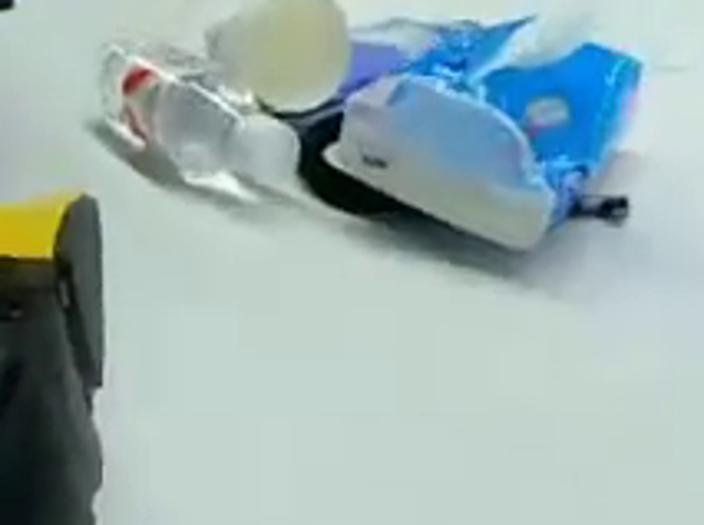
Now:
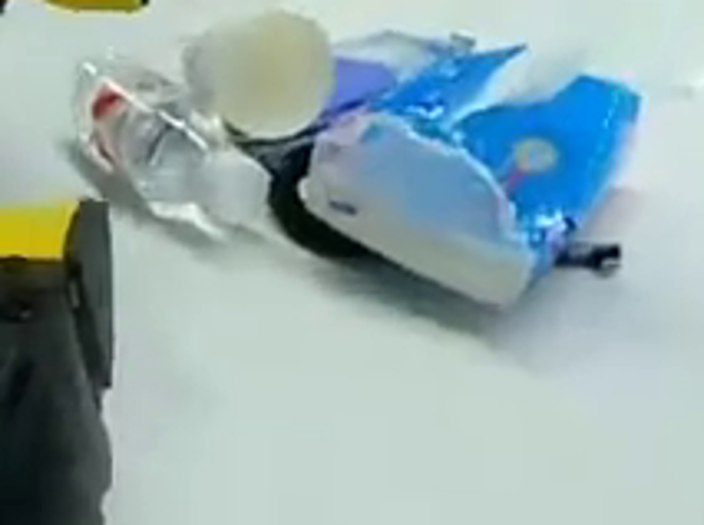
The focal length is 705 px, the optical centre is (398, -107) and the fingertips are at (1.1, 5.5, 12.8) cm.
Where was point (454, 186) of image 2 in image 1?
[481, 136]
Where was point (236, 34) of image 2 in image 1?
[257, 14]
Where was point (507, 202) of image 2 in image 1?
[529, 150]
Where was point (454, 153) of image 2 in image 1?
[480, 106]
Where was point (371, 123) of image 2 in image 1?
[398, 85]
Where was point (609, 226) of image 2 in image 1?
[617, 180]
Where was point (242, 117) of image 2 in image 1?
[268, 91]
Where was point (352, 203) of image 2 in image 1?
[383, 157]
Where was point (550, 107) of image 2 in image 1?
[559, 69]
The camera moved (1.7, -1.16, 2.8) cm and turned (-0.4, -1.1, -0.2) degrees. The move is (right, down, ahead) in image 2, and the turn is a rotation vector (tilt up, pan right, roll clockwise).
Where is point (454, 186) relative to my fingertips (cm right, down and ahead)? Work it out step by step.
Same point in image 1: (481, 136)
Lens distortion: too large to triangulate
Depth by eye ≈ 24.1 cm
Right of the camera ≈ 2.0 cm
Down from the camera ≈ 10.7 cm
Offset = (right, down, depth) − fingertips = (2.0, 10.7, 24.1) − (1.1, 5.5, 12.8) = (0.9, 5.2, 11.3) cm
If I closed now, would that point be between the fingertips? no
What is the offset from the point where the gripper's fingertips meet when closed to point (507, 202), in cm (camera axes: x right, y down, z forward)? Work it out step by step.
Same point in image 1: (529, 150)
Lens distortion: too large to triangulate
Depth by eye ≈ 23.2 cm
Right of the camera ≈ 3.9 cm
Down from the camera ≈ 11.1 cm
Offset = (right, down, depth) − fingertips = (3.9, 11.1, 23.2) − (1.1, 5.5, 12.8) = (2.8, 5.6, 10.4) cm
If I closed now, would that point be between the fingertips? no
